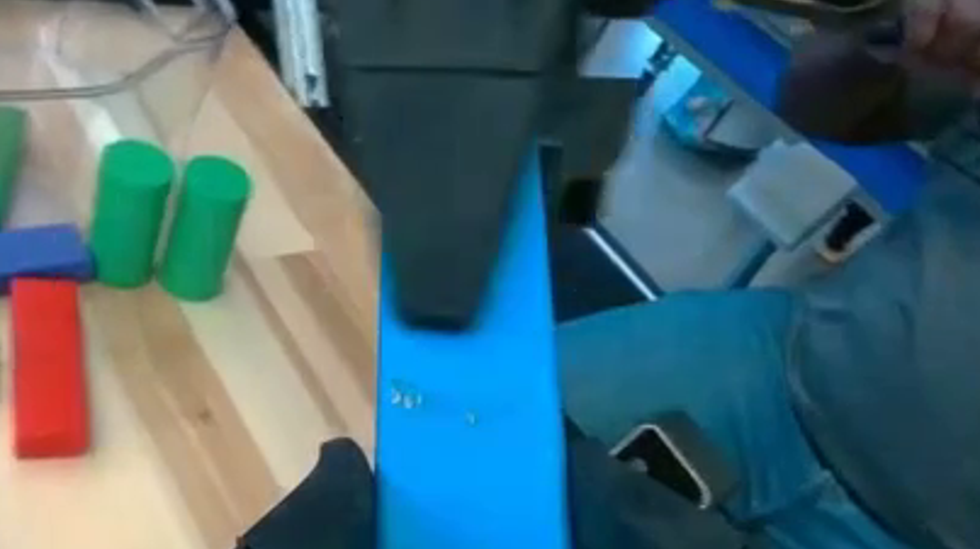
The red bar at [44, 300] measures 2.4 cm across.
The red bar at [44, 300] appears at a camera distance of 30.8 cm.
